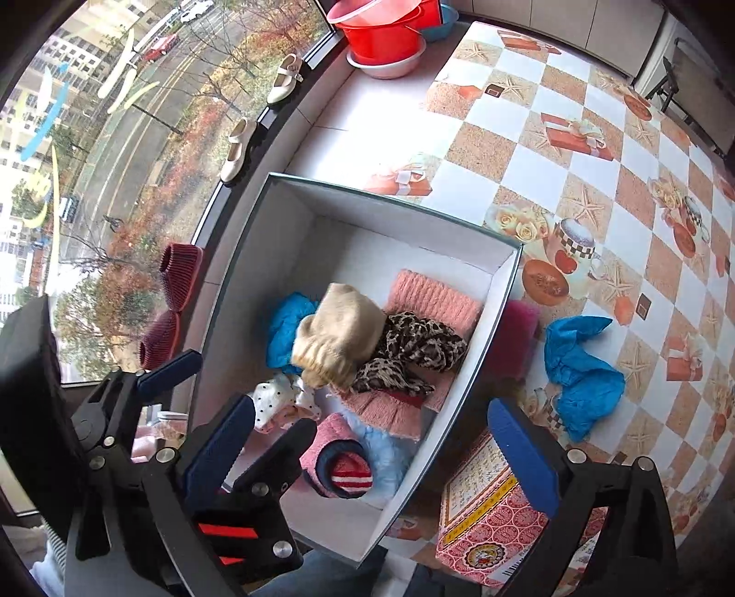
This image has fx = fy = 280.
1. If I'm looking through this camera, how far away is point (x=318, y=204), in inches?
9.9
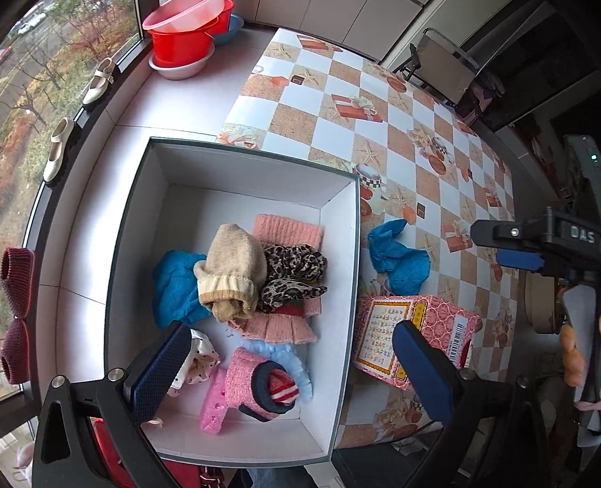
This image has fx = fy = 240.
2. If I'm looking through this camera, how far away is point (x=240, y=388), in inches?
7.0
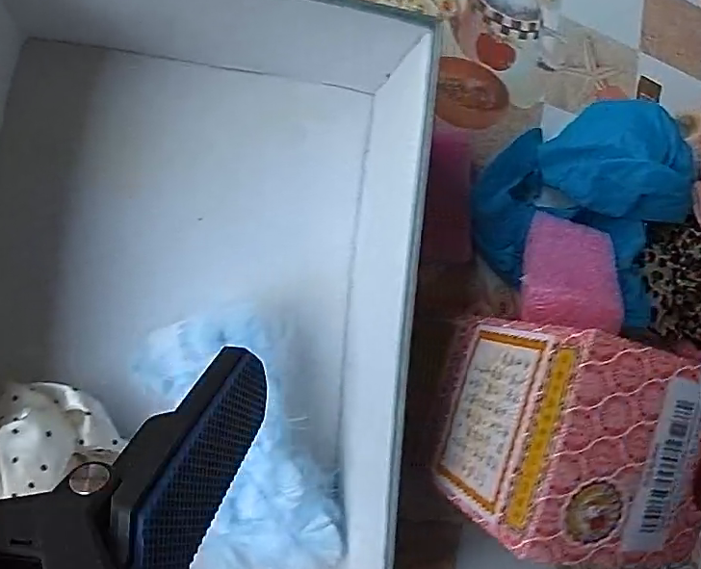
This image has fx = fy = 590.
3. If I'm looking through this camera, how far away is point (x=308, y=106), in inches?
11.5
